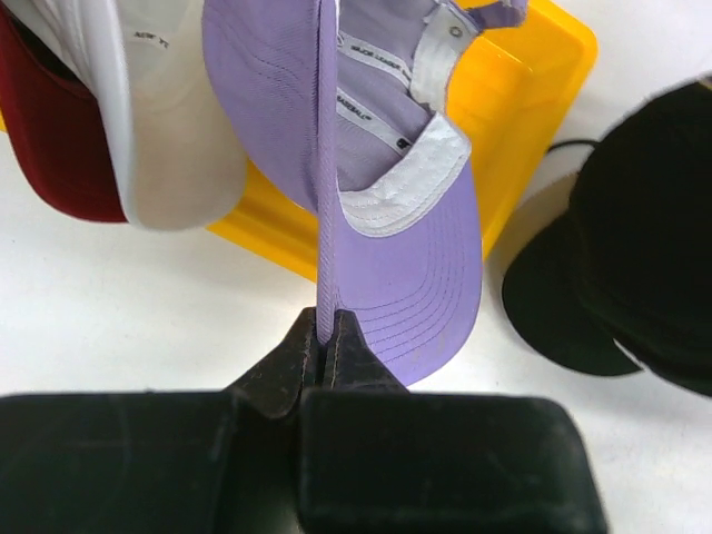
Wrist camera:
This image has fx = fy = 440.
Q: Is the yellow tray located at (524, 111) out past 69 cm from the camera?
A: no
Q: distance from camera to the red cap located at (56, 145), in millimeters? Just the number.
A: 207
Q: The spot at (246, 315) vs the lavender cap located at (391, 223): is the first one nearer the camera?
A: no
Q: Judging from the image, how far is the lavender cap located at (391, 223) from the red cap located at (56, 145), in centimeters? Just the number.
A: 16.4
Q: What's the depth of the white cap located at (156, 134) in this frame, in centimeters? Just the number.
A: 26.8
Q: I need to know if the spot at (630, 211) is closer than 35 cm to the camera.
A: yes
